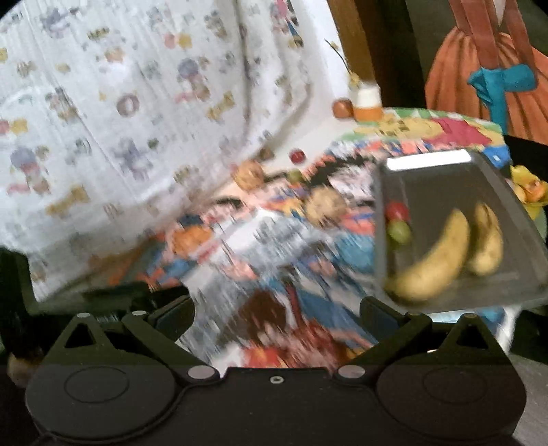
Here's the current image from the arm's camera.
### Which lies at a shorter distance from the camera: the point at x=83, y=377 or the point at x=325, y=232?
The point at x=83, y=377

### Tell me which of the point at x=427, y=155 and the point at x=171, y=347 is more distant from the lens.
The point at x=427, y=155

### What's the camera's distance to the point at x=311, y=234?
Approx. 12.7in

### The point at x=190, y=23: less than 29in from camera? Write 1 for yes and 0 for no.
1

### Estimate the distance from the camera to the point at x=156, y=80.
Approx. 12.4in

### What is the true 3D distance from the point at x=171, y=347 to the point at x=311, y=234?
Approx. 10.7in

